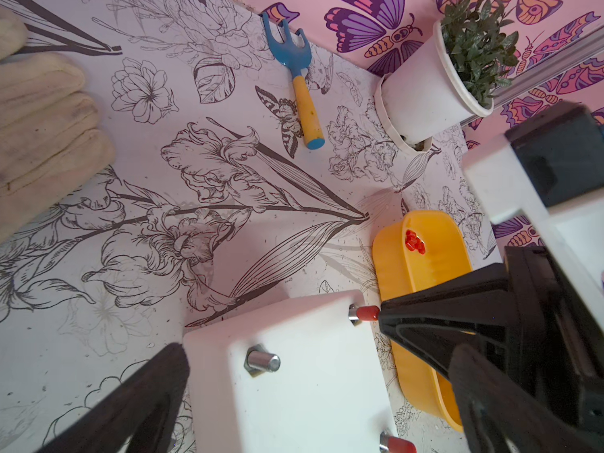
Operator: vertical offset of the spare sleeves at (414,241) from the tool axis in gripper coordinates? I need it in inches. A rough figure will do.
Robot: Move the gripper 6 inches down.
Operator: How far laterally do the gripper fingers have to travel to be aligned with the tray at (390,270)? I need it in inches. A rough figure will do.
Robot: It's 4 inches to the right.
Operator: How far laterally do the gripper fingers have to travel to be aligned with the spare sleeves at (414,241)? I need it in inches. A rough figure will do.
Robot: It's 6 inches to the right.
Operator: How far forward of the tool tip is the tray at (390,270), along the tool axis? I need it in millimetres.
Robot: The tray at (390,270): 217 millimetres.
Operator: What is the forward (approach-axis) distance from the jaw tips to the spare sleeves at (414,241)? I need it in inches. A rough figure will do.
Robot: 12 inches in the pointing direction.
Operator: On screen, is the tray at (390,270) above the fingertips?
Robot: Yes.
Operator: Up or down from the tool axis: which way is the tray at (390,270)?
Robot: Go down.
